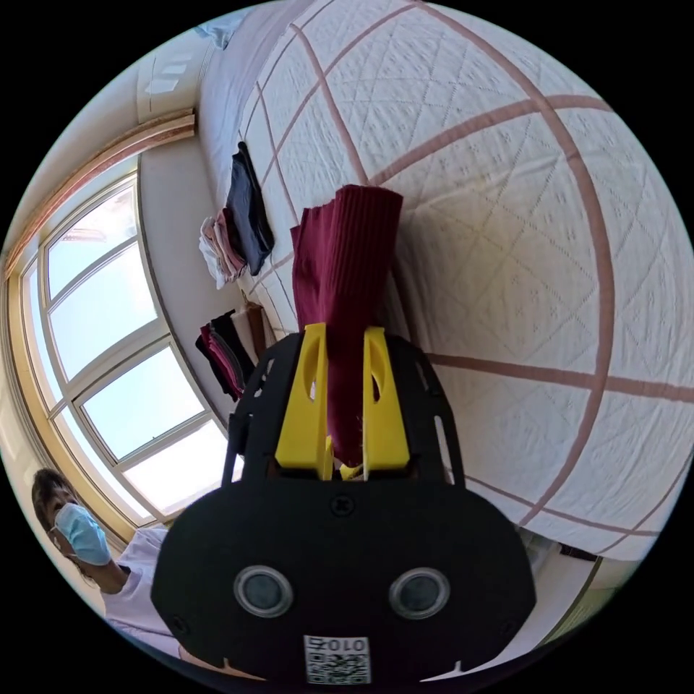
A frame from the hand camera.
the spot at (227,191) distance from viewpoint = 535 millimeters
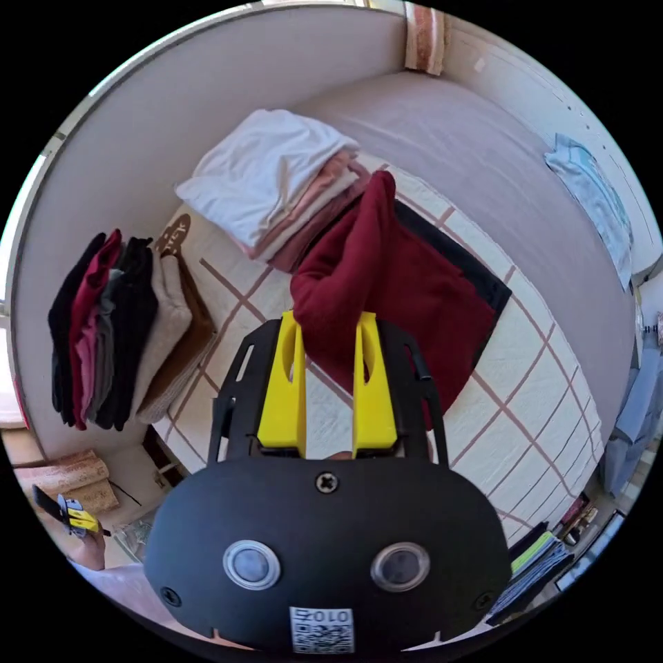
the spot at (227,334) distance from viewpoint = 360 millimeters
